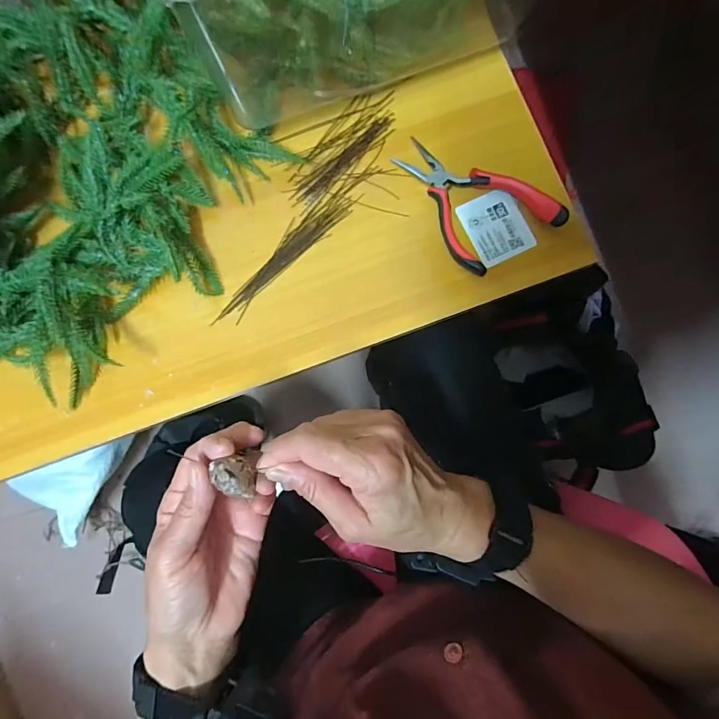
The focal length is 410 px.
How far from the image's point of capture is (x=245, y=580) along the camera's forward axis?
0.873 feet

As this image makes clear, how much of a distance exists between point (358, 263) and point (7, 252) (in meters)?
0.284

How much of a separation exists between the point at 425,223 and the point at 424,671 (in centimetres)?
34.0

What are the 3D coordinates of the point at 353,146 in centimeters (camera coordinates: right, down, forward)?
(-0.5, -18.6, 35.5)

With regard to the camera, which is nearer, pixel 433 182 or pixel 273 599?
pixel 433 182

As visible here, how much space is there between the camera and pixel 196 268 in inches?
13.25

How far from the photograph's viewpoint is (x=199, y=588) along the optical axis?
239 mm

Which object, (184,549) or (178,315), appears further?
(178,315)

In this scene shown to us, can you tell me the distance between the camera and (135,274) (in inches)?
12.88

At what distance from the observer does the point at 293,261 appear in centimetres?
34.5

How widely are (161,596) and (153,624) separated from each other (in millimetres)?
22

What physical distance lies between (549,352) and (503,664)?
61.0cm

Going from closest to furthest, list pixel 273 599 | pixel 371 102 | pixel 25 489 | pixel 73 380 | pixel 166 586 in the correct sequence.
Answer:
1. pixel 166 586
2. pixel 73 380
3. pixel 371 102
4. pixel 273 599
5. pixel 25 489

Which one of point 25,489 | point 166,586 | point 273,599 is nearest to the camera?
point 166,586

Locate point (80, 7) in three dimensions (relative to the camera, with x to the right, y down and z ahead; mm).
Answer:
(-229, -289, 334)

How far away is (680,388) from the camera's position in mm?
952

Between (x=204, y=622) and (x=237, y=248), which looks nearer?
(x=204, y=622)

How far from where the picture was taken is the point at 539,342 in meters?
0.764

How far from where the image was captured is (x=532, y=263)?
343mm

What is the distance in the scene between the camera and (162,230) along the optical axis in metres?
0.315

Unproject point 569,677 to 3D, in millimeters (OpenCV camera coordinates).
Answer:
(123, 186, 238)

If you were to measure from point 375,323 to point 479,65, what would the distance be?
24.7 centimetres

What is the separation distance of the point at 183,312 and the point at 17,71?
22.8 cm
